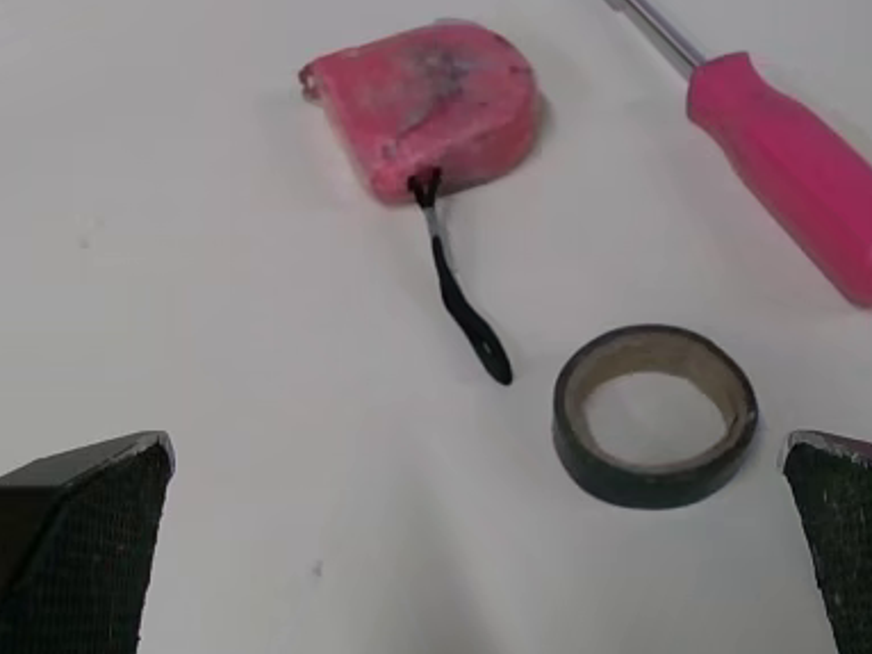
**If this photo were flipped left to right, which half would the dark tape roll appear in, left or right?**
Left

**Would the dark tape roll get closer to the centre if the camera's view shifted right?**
Yes

